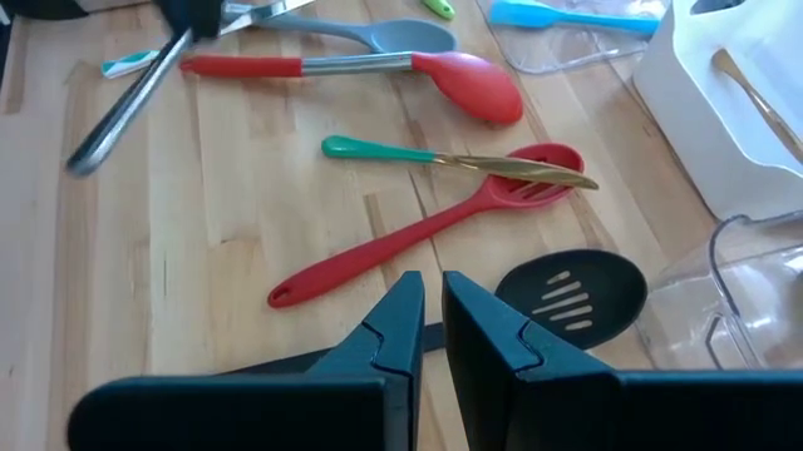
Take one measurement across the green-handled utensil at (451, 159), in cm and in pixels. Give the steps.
True size ≈ 22.4 cm
Edge pixels: (321, 144), (590, 177)
Size in pixels = √((590 − 321)² + (177 − 144)²) = 271 px
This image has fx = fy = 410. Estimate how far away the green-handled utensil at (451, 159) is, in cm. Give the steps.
Distance from the camera = focal length × true size / size in pixels = 410 × 22.4 / 271 = 33.9 cm
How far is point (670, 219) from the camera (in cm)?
33.3
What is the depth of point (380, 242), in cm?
31.3
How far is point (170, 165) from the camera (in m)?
0.358
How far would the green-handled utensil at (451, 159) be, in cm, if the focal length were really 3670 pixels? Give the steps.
Distance from the camera = focal length × true size / size in pixels = 3670 × 22.4 / 271 = 303.4 cm
